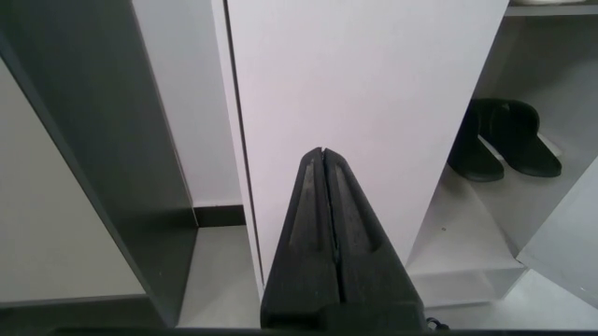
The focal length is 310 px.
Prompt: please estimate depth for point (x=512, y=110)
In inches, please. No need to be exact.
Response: About 19 inches.

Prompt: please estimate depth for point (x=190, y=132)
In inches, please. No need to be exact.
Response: About 24 inches.

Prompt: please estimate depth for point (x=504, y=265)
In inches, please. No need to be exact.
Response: About 21 inches.

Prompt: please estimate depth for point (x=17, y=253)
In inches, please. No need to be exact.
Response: About 16 inches.

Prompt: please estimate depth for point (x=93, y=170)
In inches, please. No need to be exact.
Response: About 14 inches.

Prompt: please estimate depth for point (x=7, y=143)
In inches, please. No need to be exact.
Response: About 12 inches.

